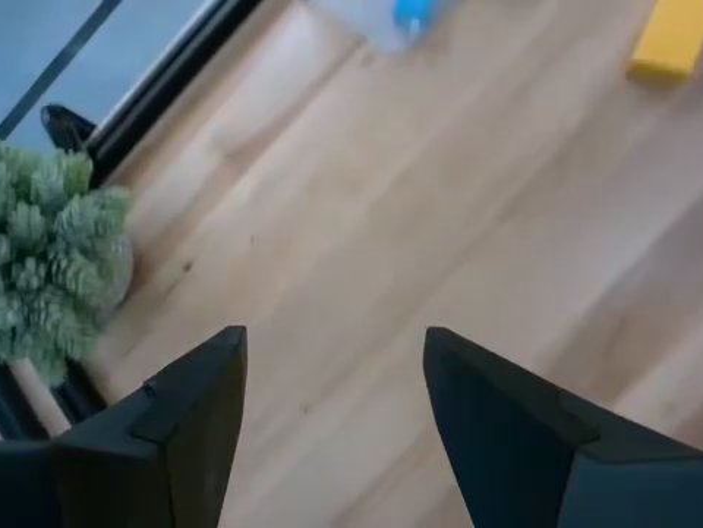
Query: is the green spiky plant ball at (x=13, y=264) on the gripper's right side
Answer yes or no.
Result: no
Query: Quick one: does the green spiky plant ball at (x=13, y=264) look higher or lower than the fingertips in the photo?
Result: The green spiky plant ball at (x=13, y=264) is higher in the photo.
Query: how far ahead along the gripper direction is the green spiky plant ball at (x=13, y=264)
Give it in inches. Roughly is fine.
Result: In the pointing direction, the distance still to close between the jaws and the green spiky plant ball at (x=13, y=264) is 6 in.
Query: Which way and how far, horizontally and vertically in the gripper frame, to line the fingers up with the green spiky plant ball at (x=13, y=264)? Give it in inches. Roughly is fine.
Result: In gripper coordinates, pointing the fingers straight at the green spiky plant ball at (x=13, y=264) calls for a shift of 6 in left and 1 in down.
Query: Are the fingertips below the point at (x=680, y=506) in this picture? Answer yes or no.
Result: No.
